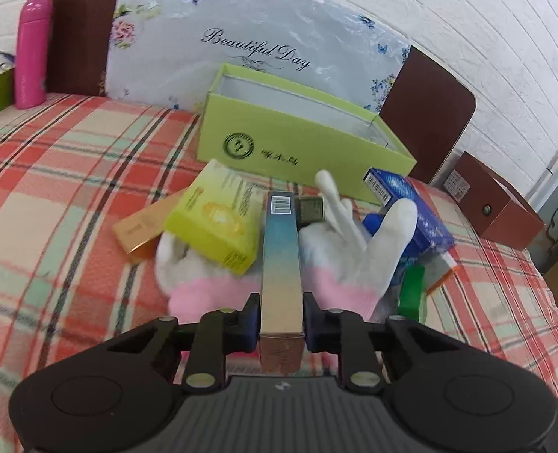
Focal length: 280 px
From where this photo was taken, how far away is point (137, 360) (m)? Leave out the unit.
0.062
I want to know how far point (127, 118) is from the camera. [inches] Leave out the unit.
13.4
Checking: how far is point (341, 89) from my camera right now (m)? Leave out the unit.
0.424
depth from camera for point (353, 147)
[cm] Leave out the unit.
31.8
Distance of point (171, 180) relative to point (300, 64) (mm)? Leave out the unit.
278
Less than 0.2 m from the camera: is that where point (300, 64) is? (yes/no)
no
